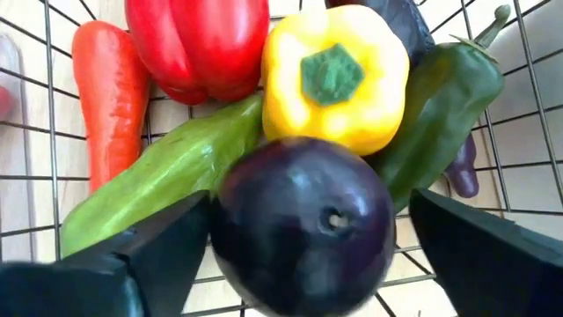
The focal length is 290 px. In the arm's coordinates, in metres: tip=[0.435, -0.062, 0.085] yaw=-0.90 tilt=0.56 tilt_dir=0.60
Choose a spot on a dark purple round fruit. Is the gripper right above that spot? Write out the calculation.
Dark purple round fruit: at (303, 228)
Going straight down, the gripper lands at: (307, 208)
Gap right in the image ≈ -0.006 m
Gap up in the image ≈ -0.007 m
Image right, in the arm's axes = (cos(yaw), sin(yaw)) = (cos(-0.90), sin(-0.90)) = (0.622, -0.783)
Image up, in the arm's axes = (-sin(yaw), cos(yaw)) = (0.783, 0.622)
Move = gap right × image right + gap up × image up = -0.006 × (0.622, -0.783) + (-0.007) × (0.783, 0.622) = (-0.009, 0.000) m
Target = tip + move = (0.435, -0.062) + (-0.009, 0.000) = (0.426, -0.062) m
Length of the move = √((-0.009)² + 0.000²) = 0.009 m
Lined up (within 0.02 m)? 0.009 < 0.02, so yes
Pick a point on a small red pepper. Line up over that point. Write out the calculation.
Small red pepper: at (198, 38)
Going straight down, the gripper lands at: (307, 208)
Gap right in the image ≈ -0.048 m
Gap up in the image ≈ 0.078 m
Image right, in the arm's axes = (cos(yaw), sin(yaw)) = (cos(-0.90), sin(-0.90)) = (0.622, -0.783)
Image up, in the arm's axes = (-sin(yaw), cos(yaw)) = (0.783, 0.622)
Move = gap right × image right + gap up × image up = -0.048 × (0.622, -0.783) + 0.078 × (0.783, 0.622) = (0.031, 0.086) m
Target = tip + move = (0.435, -0.062) + (0.031, 0.086) = (0.466, 0.024) m
Length of the move = √(0.031² + 0.086²) = 0.091 m
Lined up already (within 0.02 m)? 0.091 ≥ 0.02, so no
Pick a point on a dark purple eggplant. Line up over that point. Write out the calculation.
Dark purple eggplant: at (419, 42)
Going straight down, the gripper lands at: (307, 208)
Gap right in the image ≈ 0.061 m
Gap up in the image ≈ 0.085 m
Image right, in the arm's axes = (cos(yaw), sin(yaw)) = (cos(-0.90), sin(-0.90)) = (0.622, -0.783)
Image up, in the arm's axes = (-sin(yaw), cos(yaw)) = (0.783, 0.622)
Move = gap right × image right + gap up × image up = 0.061 × (0.622, -0.783) + 0.085 × (0.783, 0.622) = (0.104, 0.005) m
Target = tip + move = (0.435, -0.062) + (0.104, 0.005) = (0.539, -0.057) m
Length of the move = √(0.104² + 0.005²) = 0.104 m
Lined up already (within 0.02 m)? 0.104 ≥ 0.02, so no
